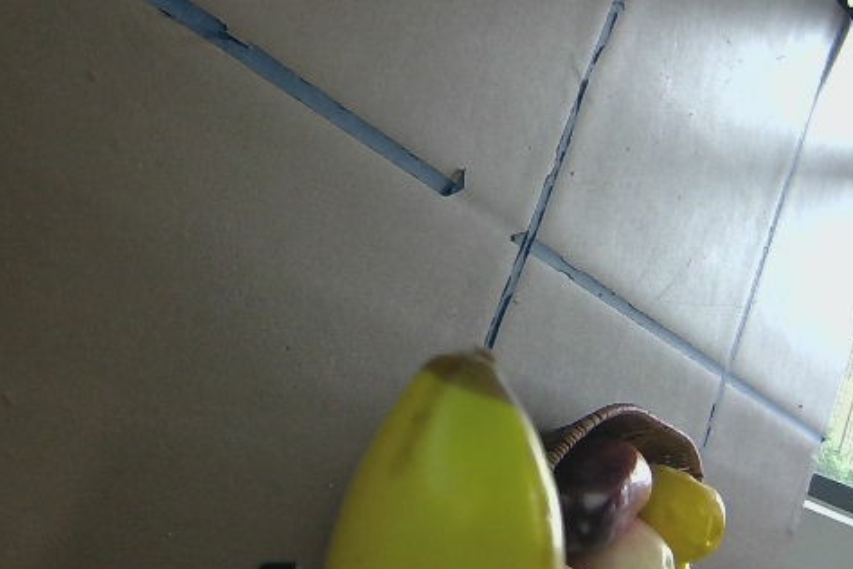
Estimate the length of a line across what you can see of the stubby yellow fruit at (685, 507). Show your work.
Real size ≈ 5.7 cm
Edge pixels: (674, 552), (694, 477)
Apparent size = √((694 − 674)² + (552 − 477)²) = 78 px
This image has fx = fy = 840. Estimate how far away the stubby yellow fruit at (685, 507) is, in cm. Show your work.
Depth = focal length × real size ÷ apparent size = 840 × 5.7 ÷ 78 = 61.4 cm
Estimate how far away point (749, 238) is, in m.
0.799
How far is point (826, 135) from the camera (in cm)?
90.5
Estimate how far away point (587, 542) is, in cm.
53.4
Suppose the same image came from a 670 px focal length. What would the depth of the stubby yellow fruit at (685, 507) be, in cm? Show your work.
Depth = focal length × real size ÷ apparent size = 670 × 5.7 ÷ 78 = 49.0 cm
